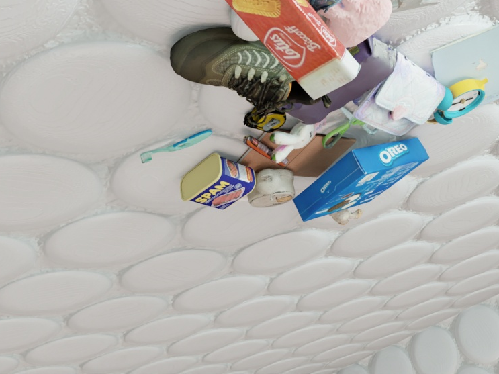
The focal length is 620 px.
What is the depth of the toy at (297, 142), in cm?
110.1
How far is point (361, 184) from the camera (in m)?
1.234
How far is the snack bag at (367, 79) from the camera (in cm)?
99.0
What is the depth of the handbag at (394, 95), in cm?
106.4
